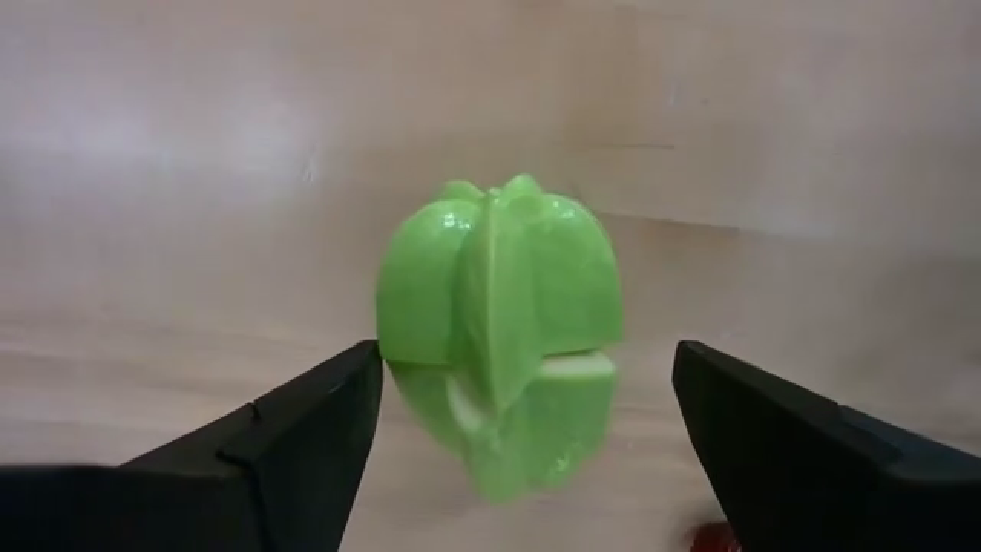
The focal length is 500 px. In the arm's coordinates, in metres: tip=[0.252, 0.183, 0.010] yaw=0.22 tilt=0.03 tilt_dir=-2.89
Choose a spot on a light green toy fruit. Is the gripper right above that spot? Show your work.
Light green toy fruit: at (498, 305)
Where the gripper would land: (539, 367)
Error right in the picture ≈ -0.009 m
Error up in the picture ≈ 0.021 m
Picture right, in the arm's axes = (cos(yaw), sin(yaw)) = (cos(0.22), sin(0.22)) = (0.976, 0.218)
Picture up, in the arm's axes = (-sin(yaw), cos(yaw)) = (-0.218, 0.976)
Move = error right * picture right + error up * picture up = -0.009 * (0.976, 0.218) + 0.021 * (-0.218, 0.976) = (-0.013, 0.019) m
New position = tip + move = (0.252, 0.183) + (-0.013, 0.019) = (0.239, 0.202) m
Length of the move = sqrt((-0.013)^2 + 0.019^2) = 0.023 m
Lined up (within 0.02 m)? 0.023 >= 0.02, so no
